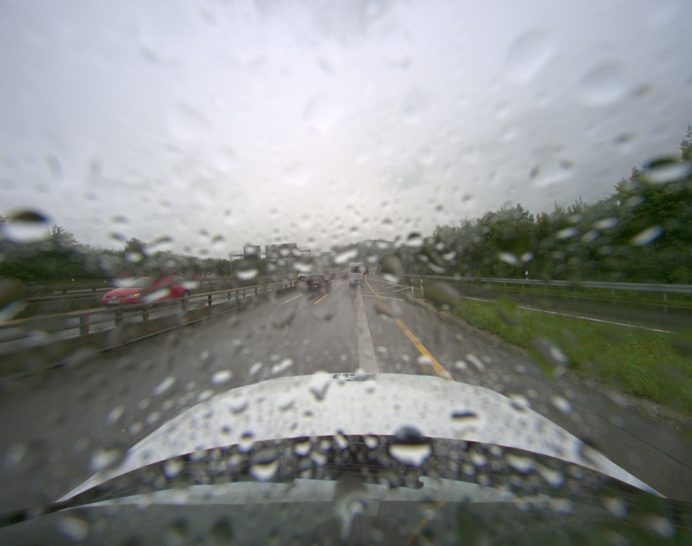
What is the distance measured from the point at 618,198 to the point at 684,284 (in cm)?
600

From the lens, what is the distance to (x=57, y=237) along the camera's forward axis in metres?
36.8

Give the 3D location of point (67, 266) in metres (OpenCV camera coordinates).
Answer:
(-36.79, -0.88, 36.67)

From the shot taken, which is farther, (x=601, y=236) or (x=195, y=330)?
(x=601, y=236)

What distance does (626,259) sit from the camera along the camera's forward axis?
15.6 metres

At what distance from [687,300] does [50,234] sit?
58.8 metres

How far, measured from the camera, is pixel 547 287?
2012cm

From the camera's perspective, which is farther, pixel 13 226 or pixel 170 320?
pixel 13 226

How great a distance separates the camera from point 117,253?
1810 inches

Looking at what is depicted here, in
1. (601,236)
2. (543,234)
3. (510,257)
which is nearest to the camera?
(601,236)

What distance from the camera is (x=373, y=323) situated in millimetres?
7825

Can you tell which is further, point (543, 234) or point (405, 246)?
point (405, 246)

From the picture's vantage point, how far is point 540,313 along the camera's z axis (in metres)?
8.67

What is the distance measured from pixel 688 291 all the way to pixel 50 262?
5786cm

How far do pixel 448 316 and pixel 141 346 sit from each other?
858 centimetres

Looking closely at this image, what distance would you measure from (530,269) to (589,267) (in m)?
5.13

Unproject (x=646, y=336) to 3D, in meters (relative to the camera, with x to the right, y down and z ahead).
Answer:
(6.34, 1.32, 5.57)

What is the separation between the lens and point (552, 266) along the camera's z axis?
20.4 m

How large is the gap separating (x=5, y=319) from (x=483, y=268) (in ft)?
106

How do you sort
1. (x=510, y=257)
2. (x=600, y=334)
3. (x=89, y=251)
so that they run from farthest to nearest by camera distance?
(x=89, y=251) → (x=510, y=257) → (x=600, y=334)

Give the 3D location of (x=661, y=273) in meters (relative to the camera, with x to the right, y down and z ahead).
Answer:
(17.08, -0.01, 14.23)

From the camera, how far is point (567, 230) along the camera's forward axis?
20.3 metres

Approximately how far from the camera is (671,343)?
5025 mm
